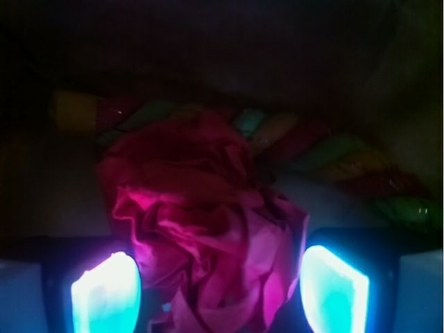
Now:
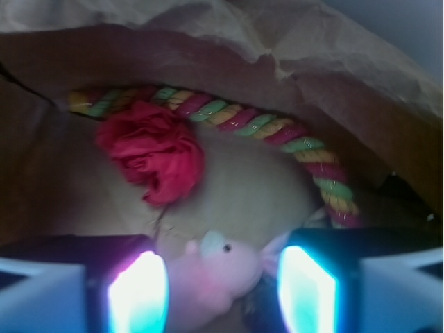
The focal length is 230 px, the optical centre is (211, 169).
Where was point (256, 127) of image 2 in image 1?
moved
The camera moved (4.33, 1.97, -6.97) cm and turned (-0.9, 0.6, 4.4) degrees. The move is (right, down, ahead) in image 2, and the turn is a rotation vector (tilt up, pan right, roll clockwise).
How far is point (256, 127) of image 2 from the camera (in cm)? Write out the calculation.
Match in image 1: it moved, so can't triangulate
Estimated depth ~ 14.5 cm
